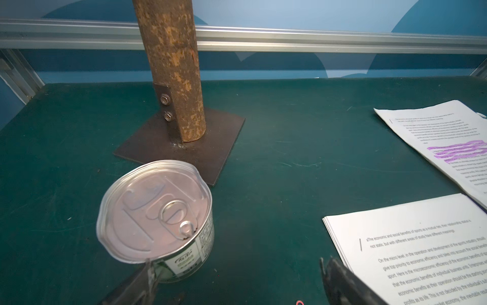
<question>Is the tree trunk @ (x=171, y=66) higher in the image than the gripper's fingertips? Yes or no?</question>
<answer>Yes.</answer>
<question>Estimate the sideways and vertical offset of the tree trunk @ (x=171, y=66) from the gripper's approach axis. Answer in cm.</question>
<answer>Left by 7.0 centimetres and up by 9.4 centimetres.</answer>
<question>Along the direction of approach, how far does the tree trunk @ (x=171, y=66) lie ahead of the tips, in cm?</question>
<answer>13.4 centimetres.</answer>
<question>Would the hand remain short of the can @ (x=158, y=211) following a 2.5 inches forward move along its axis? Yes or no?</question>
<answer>No.</answer>
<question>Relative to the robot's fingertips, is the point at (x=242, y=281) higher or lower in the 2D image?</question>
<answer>Lower.</answer>
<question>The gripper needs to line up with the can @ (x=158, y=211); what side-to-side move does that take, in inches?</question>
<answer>Left by 2.2 inches.</answer>
